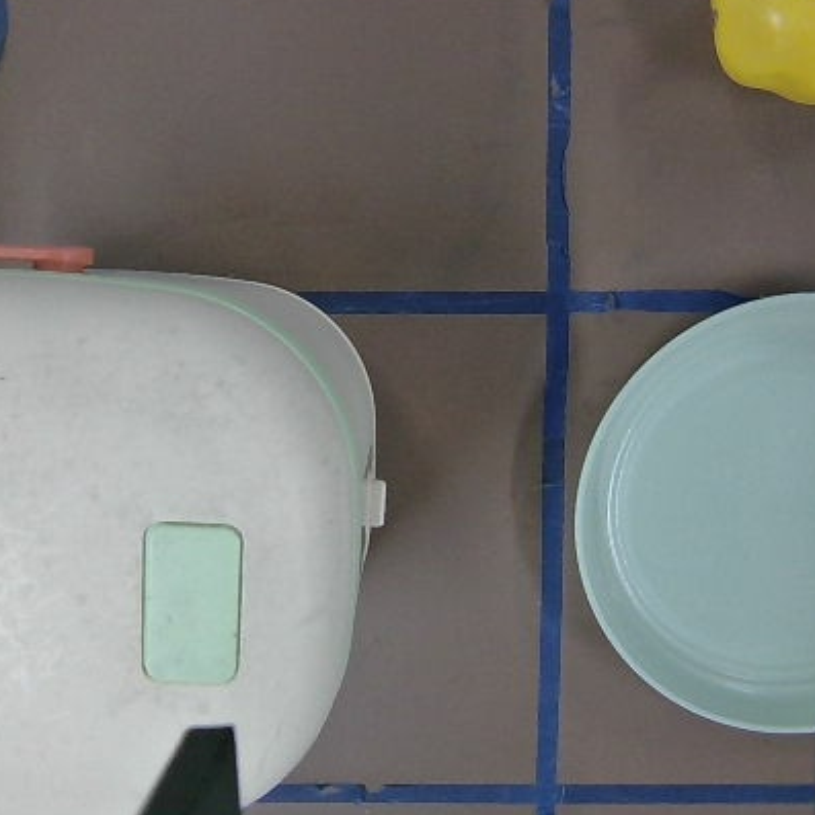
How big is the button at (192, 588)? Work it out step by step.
Actual size ≈ 4.4 cm
Edge pixels: (192, 524), (192, 682)
Apparent size = 682 - 524 = 158 px
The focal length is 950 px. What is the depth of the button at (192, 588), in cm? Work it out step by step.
Distance from the camera = focal length * actual size / apparent size = 950 * 4.4 / 158 = 26.5 cm
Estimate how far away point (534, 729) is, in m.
0.46
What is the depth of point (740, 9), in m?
0.37
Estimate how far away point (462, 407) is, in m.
0.44
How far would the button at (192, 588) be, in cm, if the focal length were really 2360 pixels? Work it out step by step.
Distance from the camera = focal length * actual size / apparent size = 2360 * 4.4 / 158 = 65.7 cm
